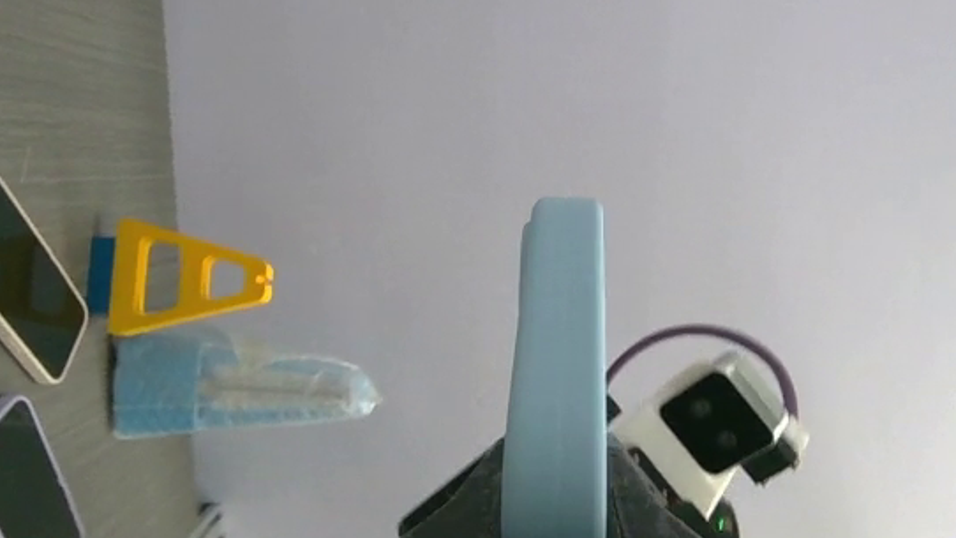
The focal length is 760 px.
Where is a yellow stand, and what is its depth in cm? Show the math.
Pixel: (129, 321)
Endpoints: (113, 276), (271, 290)
Size in pixels = sqrt((271 - 113)^2 + (290 - 276)^2) = 159 px
Real size: about 12.9 cm
Depth = focal length * real size / size in pixels = 760 * 12.9 / 159 = 61.7 cm
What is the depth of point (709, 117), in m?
0.826
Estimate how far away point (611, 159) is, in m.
0.831
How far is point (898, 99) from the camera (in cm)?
83.4
